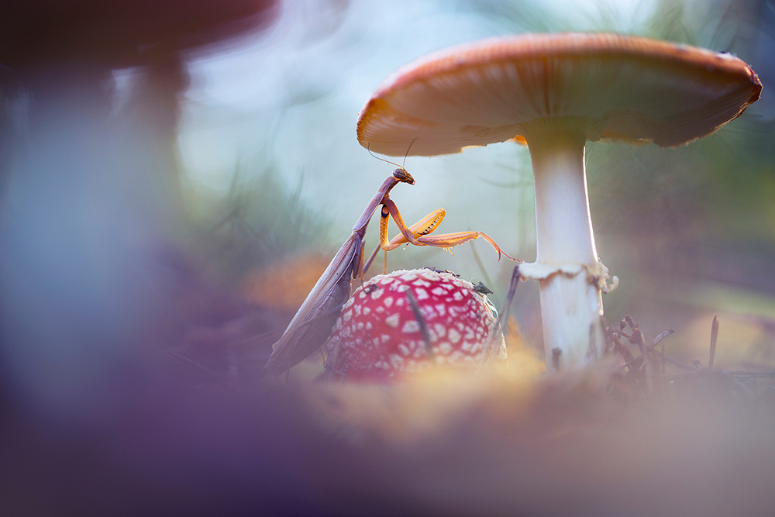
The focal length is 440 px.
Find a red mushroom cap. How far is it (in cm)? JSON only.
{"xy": [400, 331], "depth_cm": 12.4}
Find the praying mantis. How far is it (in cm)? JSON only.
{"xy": [353, 267], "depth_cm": 16.6}
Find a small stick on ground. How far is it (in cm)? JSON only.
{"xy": [502, 315], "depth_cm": 11.7}
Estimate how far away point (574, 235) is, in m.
0.132
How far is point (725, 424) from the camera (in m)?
0.080
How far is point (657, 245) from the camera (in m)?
0.228
